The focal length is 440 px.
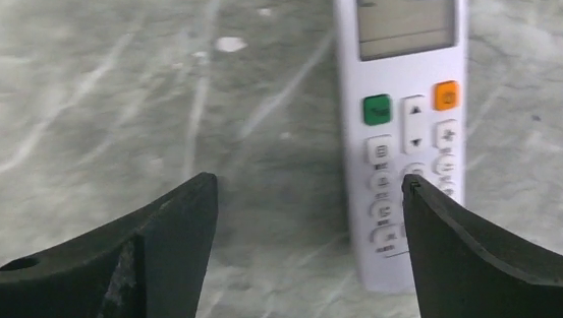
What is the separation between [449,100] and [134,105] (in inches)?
4.15

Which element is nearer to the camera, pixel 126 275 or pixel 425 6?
pixel 126 275

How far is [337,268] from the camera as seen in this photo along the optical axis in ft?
0.626

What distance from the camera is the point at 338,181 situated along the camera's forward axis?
17.5 centimetres

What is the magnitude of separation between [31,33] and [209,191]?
0.225ft

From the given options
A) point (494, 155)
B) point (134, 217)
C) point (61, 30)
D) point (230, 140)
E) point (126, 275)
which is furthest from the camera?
point (494, 155)

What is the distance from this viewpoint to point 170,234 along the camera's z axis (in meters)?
0.109

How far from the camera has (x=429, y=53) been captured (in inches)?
5.53

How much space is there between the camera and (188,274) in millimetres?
124

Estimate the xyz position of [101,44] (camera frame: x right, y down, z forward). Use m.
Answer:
(-0.054, -0.035, 0.136)

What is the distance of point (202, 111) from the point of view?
151 millimetres

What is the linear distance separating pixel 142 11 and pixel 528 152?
17.3 centimetres

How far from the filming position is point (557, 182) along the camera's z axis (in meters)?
0.206

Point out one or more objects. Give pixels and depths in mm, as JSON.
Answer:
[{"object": "remote control", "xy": [404, 78], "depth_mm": 142}]

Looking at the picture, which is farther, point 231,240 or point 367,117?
point 231,240

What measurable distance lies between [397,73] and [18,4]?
4.46 inches

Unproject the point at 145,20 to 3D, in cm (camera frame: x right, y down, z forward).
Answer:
(-4.1, -4.2, 13.7)

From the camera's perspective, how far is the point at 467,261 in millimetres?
80
